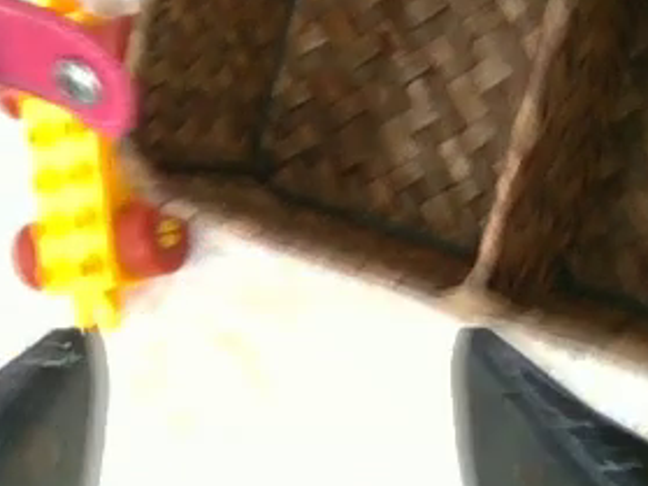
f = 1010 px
<question>The surface at column 210, row 115 — depth? Report lengths in cm. Digits only.</question>
<answer>30.9</answer>
<question>What depth does the camera see the surface at column 49, row 26 at? Report lengths in cm. Digits only.</question>
<answer>16.9</answer>
<question>Depth difference? the surface at column 361, row 145 vs. the surface at column 61, row 361. Report lengths in cm. Digits only.</question>
<answer>19.8</answer>
<question>please estimate depth for the surface at column 430, row 484
Report lengths in cm. Digits only.</question>
<answer>31.7</answer>
<question>How far off is the surface at column 8, row 438 from whoever took this picture? Report lengths in cm. Digits only.</question>
<answer>10.1</answer>
<question>Is the surface at column 328, row 143 less than 20 cm from the camera?</question>
<answer>No.</answer>
<question>In the actual world, the surface at column 328, row 143 is how far from the surface at column 49, row 26? Report lengths in cm. Digits only.</question>
<answer>16.5</answer>
<question>From the surface at column 430, row 484, how far is the surface at column 210, row 115? Report lengths in cm. Digits only.</question>
<answer>13.4</answer>
